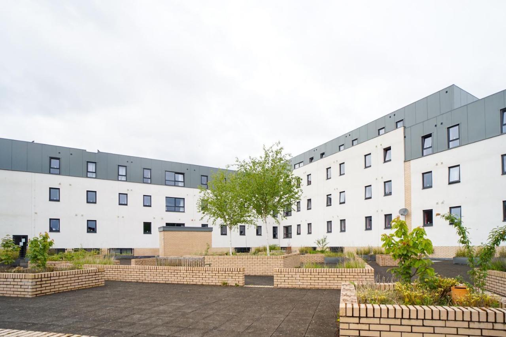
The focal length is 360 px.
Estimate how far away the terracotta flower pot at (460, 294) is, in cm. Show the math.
Edge pixels: (451, 291), (468, 291)
Real size ~ 27.0 cm
Size in pixels = 468 - 451 = 17 px
Distance = focal length * real size / size in pixels = 360 * 27.0 / 17 = 571.8 cm
